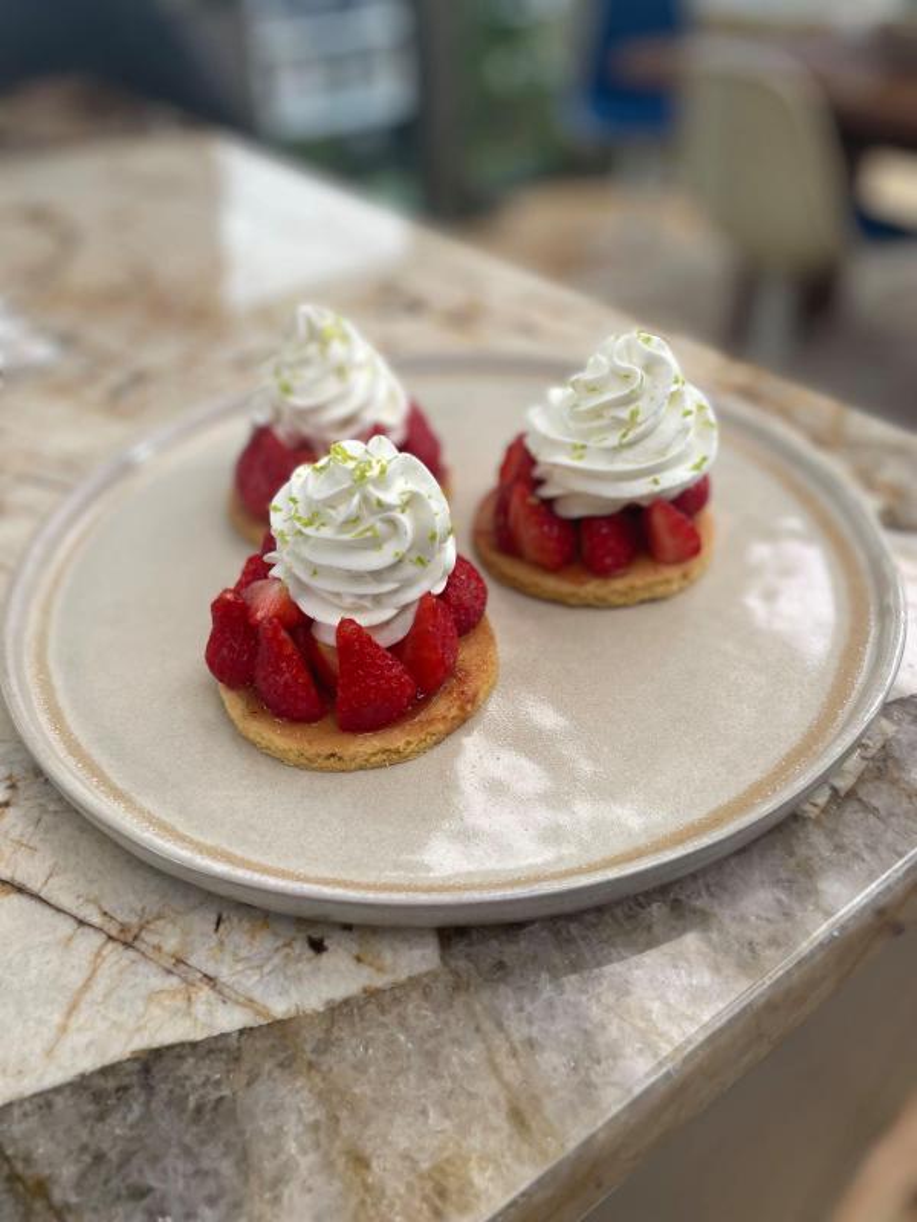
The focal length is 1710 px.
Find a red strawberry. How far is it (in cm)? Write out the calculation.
Pixel: (369, 682)
Opposite edges: (349, 619), (382, 726)
Span in the image = sqrt((382 - 349)^2 + (726 - 619)^2) = 112 px
Physical span ≈ 3.1 cm
Distance from the camera = focal length * physical span / span in the image = 1710 * 3.1 / 112 = 47.3 cm
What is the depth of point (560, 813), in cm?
45.2
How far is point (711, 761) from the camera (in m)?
0.465
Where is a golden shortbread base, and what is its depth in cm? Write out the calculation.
Pixel: (375, 743)
Opposite edges: (255, 746), (491, 688)
Span in the image = sqrt((491 - 255)^2 + (746 - 688)^2) = 243 px
Physical span ≈ 6.7 cm
Distance from the camera = focal length * physical span / span in the image = 1710 * 6.7 / 243 = 47.1 cm
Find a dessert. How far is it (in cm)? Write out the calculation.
Pixel: (355, 617)
Opposite edges: (327, 770), (385, 437)
Span in the image = sqrt((385 - 327)^2 + (770 - 437)^2) = 338 px
Physical span ≈ 9.4 cm
Distance from the camera = focal length * physical span / span in the image = 1710 * 9.4 / 338 = 47.6 cm
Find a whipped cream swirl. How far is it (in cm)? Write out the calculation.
Pixel: (362, 538)
Opposite edges: (362, 442), (379, 643)
Span in the image = sqrt((379 - 362)^2 + (643 - 442)^2) = 202 px
Physical span ≈ 5.6 cm
Distance from the camera = focal length * physical span / span in the image = 1710 * 5.6 / 202 = 47.4 cm
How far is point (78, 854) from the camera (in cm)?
45.3
